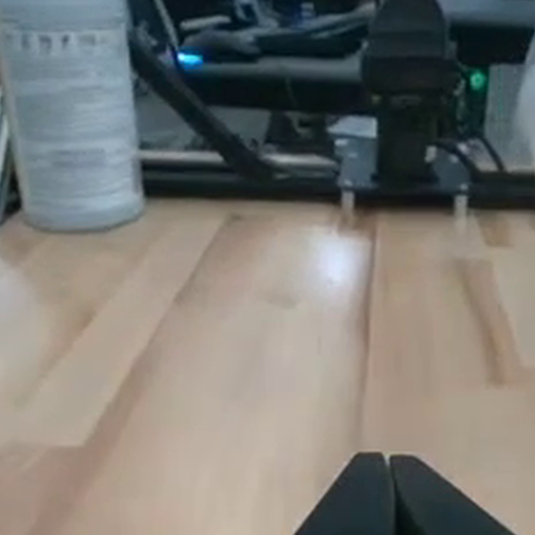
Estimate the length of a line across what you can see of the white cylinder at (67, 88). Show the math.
Physical size: about 10.1 cm
Edges: (5, 96), (131, 81)
Size in pixels = sqrt((131 - 5)^2 + (96 - 81)^2) = 127 px
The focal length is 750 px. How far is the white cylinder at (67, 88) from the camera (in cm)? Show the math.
Distance = focal length * physical size / size in pixels = 750 * 10.1 / 127 = 59.6 cm
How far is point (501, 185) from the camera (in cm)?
72.6
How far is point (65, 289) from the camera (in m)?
0.544
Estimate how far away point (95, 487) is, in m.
0.344
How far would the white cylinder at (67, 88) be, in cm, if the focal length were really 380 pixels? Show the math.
Distance = focal length * physical size / size in pixels = 380 * 10.1 / 127 = 30.2 cm
